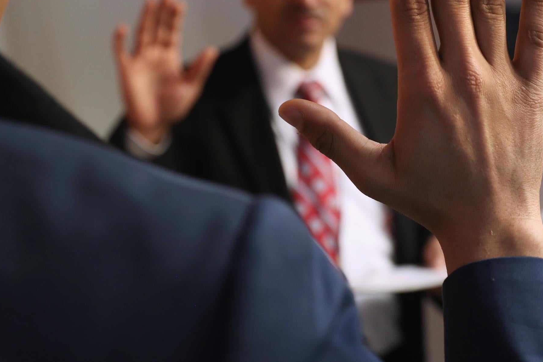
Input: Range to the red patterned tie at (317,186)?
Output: Its depth is about 1219 millimetres.
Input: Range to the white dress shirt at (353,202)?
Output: Its depth is about 1219 millimetres.
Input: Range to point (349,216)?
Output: Its depth is about 1214 millimetres.
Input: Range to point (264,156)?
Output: Its depth is about 1219 millimetres.
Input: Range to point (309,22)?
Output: Its depth is about 1291 millimetres.
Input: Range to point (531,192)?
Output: Its depth is about 616 millimetres.
